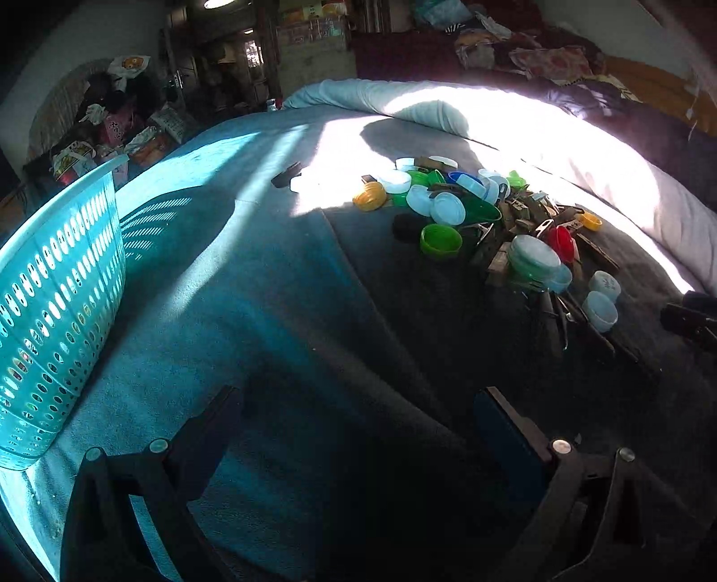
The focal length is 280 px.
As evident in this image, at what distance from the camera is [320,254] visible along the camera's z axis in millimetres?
201

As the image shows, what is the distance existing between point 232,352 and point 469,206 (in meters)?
0.223

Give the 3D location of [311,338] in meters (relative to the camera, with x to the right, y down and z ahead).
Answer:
(-0.026, 0.018, 0.153)

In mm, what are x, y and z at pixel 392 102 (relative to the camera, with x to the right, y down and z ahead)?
(85, -511, 540)

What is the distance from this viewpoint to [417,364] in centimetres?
14.1

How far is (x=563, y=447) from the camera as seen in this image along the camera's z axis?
0.060 meters

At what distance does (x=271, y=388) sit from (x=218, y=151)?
2.076 feet

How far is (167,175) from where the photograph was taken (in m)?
0.457

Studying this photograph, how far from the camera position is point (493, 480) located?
0.303ft

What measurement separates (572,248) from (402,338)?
6.95 inches

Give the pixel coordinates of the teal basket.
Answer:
(53, 305)

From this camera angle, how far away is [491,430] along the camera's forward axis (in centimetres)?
9.2

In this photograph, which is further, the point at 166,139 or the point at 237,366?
the point at 166,139

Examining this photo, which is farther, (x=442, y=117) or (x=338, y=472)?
(x=442, y=117)

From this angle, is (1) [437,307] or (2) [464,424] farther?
(1) [437,307]

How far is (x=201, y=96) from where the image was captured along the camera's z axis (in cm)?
153.0

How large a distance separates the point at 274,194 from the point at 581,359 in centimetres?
33.2

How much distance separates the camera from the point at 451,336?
5.87 inches
